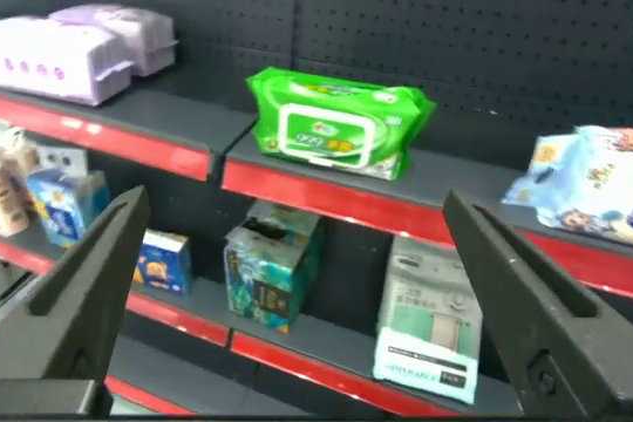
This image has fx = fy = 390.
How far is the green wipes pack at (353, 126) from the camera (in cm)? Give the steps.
Real size ≈ 18.6 cm
Opposite edges: (259, 113), (413, 135)
Apparent size = √((413 − 259)² + (135 − 113)²) = 156 px
Distance from the camera = focal length × real size ÷ apparent size = 390 × 18.6 ÷ 156 = 46.5 cm
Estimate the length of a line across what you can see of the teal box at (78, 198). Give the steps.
Real size ≈ 15.5 cm
Opposite edges: (39, 213), (106, 189)
Apparent size = √((106 − 39)² + (213 − 189)²) = 71 px
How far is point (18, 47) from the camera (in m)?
0.565
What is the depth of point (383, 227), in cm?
46.9
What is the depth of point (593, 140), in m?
0.389
